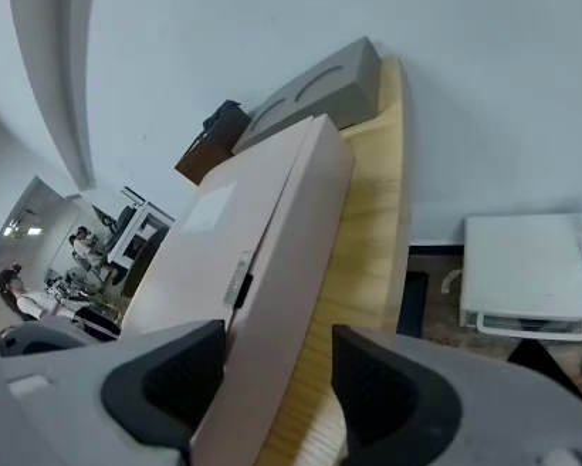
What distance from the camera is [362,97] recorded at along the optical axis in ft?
0.655

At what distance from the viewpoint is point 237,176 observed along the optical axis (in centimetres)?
19.1

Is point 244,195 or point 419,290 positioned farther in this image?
point 419,290

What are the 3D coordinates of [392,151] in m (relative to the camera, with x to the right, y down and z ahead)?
(0.092, -0.073, 0.176)

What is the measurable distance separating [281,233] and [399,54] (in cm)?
36.1

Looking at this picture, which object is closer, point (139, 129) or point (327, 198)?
point (327, 198)

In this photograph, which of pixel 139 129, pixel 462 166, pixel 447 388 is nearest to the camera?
pixel 447 388

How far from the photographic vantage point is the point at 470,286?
0.418 meters

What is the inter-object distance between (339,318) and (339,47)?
40.0cm

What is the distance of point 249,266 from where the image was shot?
0.128m

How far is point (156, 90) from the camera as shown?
0.496 metres

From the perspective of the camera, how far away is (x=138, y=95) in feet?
1.758

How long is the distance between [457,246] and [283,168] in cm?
72.7

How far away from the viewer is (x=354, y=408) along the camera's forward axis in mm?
86

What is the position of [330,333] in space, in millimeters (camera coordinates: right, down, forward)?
(25, 65, 132)

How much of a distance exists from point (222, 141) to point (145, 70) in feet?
1.274

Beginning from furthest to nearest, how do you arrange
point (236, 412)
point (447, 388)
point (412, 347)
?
point (236, 412), point (412, 347), point (447, 388)

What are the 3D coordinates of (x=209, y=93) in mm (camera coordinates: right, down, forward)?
(-207, -358, 462)

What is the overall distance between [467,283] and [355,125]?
1.525 ft

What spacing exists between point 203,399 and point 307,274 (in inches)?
3.70

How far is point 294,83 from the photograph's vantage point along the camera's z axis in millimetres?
332

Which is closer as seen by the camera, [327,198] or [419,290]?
[327,198]

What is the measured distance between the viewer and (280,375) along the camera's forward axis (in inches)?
4.76
